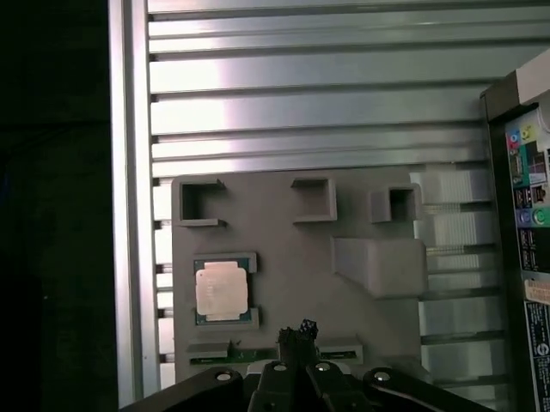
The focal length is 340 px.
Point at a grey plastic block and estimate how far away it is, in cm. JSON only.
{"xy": [388, 266], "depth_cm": 16.8}
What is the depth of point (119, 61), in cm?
31.9
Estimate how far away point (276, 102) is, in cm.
32.1
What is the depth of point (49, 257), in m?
1.133
